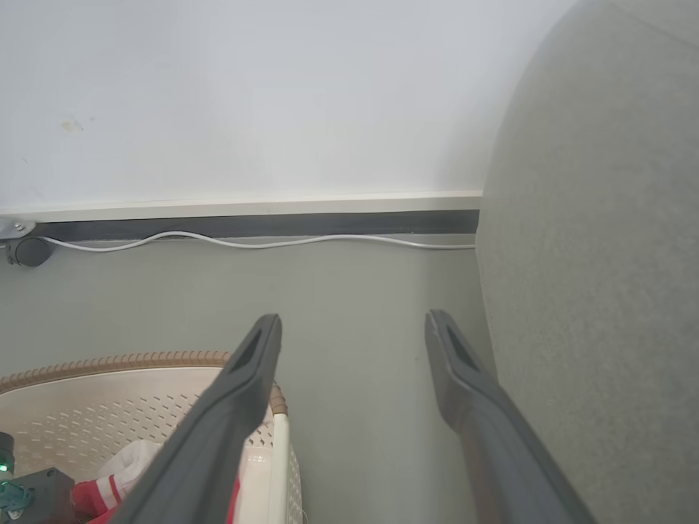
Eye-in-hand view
From the viewpoint of this photo, the seat @ (647, 292) is 4.7in away.
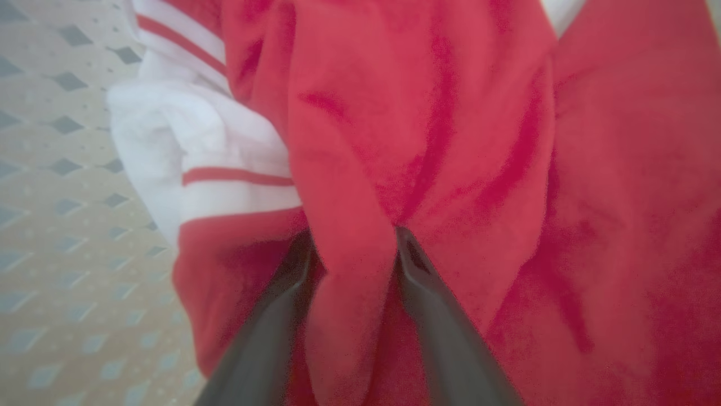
From the viewpoint of this photo, the spot at (78, 179) is 3.8in away.
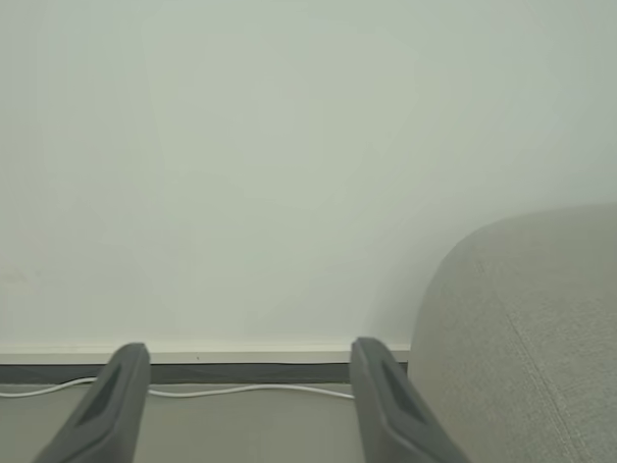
From the viewpoint of this photo, the spot at (546, 218) is 18.9in away.
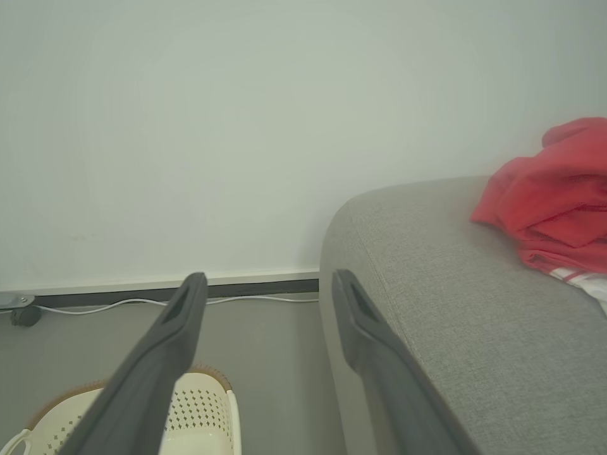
From the viewpoint of this photo, the clothing @ (588, 196) is 10.1in away.
